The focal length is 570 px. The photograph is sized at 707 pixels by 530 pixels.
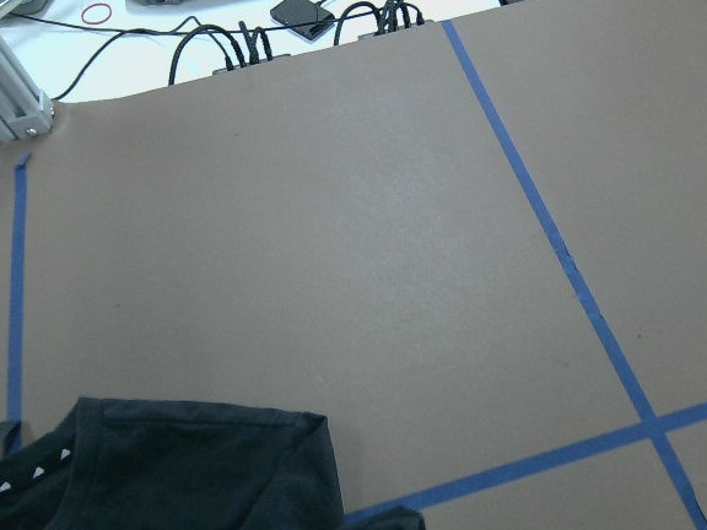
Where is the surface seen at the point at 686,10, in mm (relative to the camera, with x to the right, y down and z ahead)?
(317, -242, 533)

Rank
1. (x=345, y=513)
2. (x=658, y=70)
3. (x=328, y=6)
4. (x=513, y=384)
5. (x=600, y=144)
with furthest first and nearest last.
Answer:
(x=328, y=6)
(x=658, y=70)
(x=600, y=144)
(x=513, y=384)
(x=345, y=513)

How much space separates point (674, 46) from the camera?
512mm

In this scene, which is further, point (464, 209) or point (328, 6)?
point (328, 6)

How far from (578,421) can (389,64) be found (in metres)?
0.348

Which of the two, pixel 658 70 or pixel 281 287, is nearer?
pixel 281 287

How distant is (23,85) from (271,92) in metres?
0.202

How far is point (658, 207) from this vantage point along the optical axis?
0.428 metres

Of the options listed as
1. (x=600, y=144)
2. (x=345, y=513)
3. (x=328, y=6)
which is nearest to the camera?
(x=345, y=513)

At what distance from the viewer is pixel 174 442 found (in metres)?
0.364

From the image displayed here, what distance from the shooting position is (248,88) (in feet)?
1.708

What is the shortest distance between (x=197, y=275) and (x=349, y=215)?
0.124 m

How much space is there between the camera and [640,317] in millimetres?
386

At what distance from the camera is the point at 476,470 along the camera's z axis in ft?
1.133

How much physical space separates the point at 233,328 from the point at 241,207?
0.104m

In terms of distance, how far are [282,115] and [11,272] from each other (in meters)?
0.251

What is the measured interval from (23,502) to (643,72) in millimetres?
577

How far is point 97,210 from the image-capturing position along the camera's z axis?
0.463 metres

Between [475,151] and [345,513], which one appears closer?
[345,513]

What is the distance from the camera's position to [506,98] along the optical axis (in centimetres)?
49.4

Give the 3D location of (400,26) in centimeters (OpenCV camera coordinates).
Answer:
(5.4, -27.2, 64.7)

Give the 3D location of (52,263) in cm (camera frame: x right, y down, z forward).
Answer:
(-23.2, -0.1, 44.1)

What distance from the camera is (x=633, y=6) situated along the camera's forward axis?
0.541m
